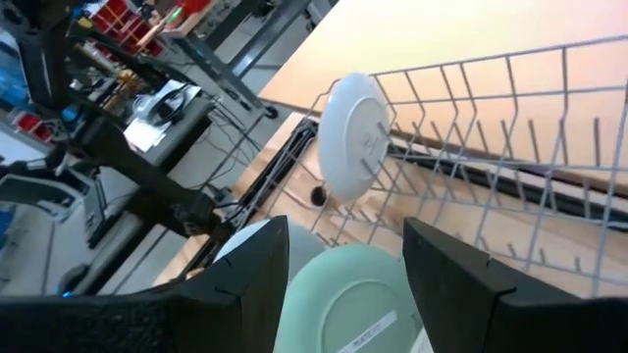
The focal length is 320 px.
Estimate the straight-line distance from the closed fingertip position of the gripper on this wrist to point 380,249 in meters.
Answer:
0.290

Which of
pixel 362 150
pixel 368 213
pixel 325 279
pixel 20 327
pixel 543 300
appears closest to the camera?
pixel 20 327

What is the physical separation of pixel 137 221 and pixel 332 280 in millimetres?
877

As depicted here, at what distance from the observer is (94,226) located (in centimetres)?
106.3

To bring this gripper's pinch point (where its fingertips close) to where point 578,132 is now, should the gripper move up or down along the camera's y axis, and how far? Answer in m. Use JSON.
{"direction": "up", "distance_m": 0.087}

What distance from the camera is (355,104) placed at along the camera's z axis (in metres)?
0.475

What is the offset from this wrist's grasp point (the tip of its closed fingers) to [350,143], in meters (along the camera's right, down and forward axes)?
(0.037, -0.071, 0.373)

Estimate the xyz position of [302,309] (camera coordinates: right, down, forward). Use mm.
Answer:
(-17, 139, 335)

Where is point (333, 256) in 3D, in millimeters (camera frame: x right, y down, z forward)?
(16, 90, 365)

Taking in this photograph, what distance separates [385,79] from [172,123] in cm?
71.8

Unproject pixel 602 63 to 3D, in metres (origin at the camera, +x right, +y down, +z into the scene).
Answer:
(0.466, -0.189, 0.517)

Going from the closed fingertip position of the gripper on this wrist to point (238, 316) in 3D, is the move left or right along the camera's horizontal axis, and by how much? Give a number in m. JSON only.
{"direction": "left", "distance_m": 0.025}

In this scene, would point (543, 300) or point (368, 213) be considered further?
point (368, 213)

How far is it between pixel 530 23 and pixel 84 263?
1.370m

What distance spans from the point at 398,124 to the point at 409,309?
1.466 feet

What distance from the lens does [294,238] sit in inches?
18.39

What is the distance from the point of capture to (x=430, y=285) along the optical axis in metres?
0.085

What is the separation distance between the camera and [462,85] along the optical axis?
674mm

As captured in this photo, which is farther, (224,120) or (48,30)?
(224,120)

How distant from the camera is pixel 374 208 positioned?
24.17 inches

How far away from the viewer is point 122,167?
0.628 metres

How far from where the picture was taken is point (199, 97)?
1132 mm

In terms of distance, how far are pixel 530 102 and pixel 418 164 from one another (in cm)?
21.6

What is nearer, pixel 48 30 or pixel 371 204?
pixel 48 30

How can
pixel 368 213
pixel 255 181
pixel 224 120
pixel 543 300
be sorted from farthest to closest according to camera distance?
pixel 224 120 → pixel 255 181 → pixel 368 213 → pixel 543 300

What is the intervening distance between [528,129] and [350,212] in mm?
328

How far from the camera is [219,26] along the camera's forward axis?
309.4cm
